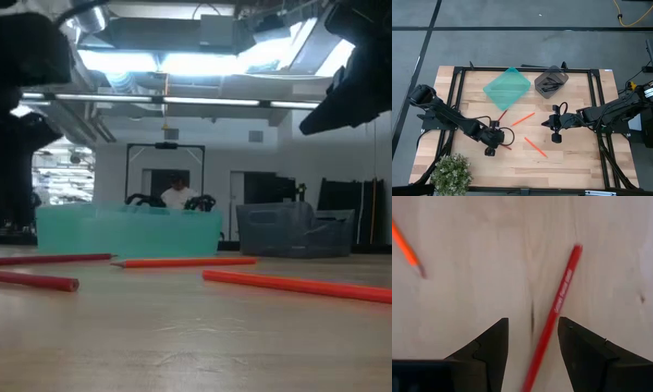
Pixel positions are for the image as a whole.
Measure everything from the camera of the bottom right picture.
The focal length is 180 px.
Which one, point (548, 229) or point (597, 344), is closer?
point (597, 344)

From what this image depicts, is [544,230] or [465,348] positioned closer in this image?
[465,348]

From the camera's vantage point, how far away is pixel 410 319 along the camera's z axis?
5.85 inches

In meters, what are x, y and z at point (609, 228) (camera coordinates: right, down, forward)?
(0.075, -0.057, 0.156)

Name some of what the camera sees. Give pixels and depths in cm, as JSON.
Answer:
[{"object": "dark red pencil", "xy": [556, 307], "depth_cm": 14.7}]

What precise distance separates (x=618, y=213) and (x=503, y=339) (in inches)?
5.82

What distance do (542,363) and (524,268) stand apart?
3.13 inches

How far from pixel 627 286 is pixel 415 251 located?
0.188 metres

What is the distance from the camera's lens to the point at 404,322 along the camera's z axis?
14.8cm

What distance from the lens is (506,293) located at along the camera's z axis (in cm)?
15.0

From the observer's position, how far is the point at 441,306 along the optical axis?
0.150 meters

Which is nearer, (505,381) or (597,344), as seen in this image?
(597,344)

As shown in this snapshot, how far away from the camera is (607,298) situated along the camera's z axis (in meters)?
0.148

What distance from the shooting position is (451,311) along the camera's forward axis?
0.489 feet

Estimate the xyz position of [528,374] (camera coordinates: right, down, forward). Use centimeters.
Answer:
(0.5, 6.4, 14.1)

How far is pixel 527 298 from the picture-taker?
149mm

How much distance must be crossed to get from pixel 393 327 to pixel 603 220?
0.675 feet

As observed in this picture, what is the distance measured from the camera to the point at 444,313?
0.488ft
